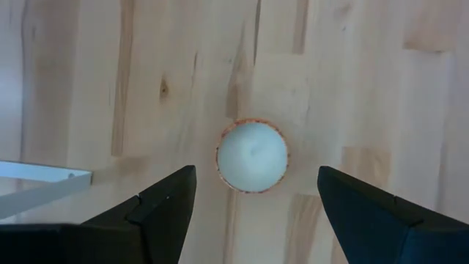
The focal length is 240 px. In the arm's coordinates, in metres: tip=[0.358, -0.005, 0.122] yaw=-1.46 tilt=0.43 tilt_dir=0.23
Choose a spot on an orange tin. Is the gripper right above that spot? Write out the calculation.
Orange tin: pixel (252, 157)
Going straight down, the gripper lands at: (254, 162)
Offset right in the picture: about -0.002 m
Offset up in the picture: about 0.005 m
Picture right, in the arm's axes = (cos(yaw), sin(yaw)) = (cos(-1.46), sin(-1.46)) = (0.111, -0.994)
Picture up, in the arm's axes = (-sin(yaw), cos(yaw)) = (0.994, 0.111)
Move = offset right * picture right + offset up * picture up = -0.002 * (0.111, -0.994) + 0.005 * (0.994, 0.111) = (0.005, 0.003) m
New position = tip + move = (0.358, -0.005) + (0.005, 0.003) = (0.363, -0.002) m
Length of the move = sqrt(0.005^2 + 0.003^2) = 0.006 m
Lined up (within 0.02 m)? 0.006 < 0.02, so yes
